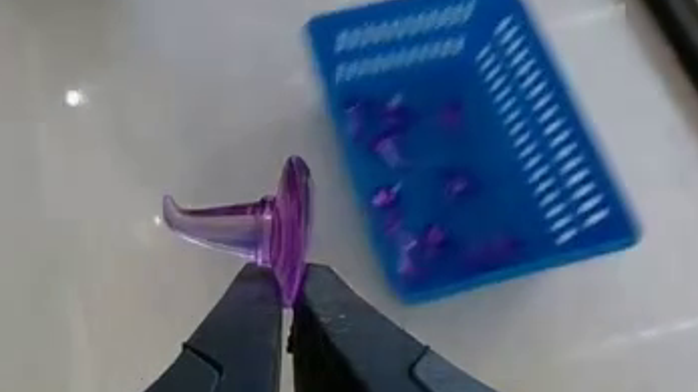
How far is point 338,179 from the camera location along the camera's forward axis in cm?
36.7

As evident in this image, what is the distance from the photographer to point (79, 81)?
37.4cm

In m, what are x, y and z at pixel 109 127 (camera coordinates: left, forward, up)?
(0.139, 0.364, 0.040)

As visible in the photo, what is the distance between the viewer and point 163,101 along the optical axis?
1.228 feet

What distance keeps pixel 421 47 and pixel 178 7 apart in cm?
15.3

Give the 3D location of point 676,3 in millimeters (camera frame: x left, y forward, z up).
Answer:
(-189, 419, 114)

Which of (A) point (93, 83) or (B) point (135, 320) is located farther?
(A) point (93, 83)

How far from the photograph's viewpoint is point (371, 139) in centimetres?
37.4

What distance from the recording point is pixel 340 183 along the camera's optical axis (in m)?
0.37

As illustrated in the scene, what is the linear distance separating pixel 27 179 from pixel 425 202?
8.76 inches

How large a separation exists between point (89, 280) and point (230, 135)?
113 mm

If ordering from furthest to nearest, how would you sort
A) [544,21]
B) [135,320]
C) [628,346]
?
[544,21] → [628,346] → [135,320]

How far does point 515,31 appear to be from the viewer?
1.177ft

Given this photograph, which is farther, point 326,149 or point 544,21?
point 544,21

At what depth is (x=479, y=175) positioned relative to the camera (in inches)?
14.70

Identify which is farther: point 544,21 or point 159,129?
point 544,21

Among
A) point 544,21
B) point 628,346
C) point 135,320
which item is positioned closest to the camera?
point 135,320

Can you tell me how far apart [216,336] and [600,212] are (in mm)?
282

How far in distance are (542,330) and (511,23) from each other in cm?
15.9

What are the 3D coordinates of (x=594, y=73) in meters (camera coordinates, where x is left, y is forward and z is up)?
(-0.141, 0.411, 0.072)

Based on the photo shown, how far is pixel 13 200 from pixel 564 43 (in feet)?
1.10

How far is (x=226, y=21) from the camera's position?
1.313ft

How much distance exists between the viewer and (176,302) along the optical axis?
331 millimetres
